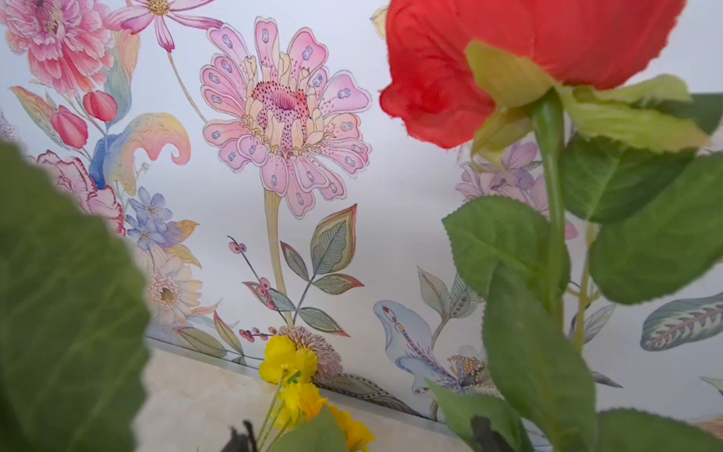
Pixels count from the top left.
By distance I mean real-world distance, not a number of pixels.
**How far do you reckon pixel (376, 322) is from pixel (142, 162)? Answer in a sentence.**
The distance is about 0.278 m.

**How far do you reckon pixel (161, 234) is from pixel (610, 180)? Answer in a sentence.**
The distance is about 0.425 m.

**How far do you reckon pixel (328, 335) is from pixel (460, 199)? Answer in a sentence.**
The distance is about 0.207 m.

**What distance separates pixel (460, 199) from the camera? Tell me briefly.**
Somewhere near 0.315 m.

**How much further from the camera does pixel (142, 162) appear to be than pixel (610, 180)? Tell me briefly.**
Looks like 0.271 m.

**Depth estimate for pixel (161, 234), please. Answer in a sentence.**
The depth is 0.422 m.

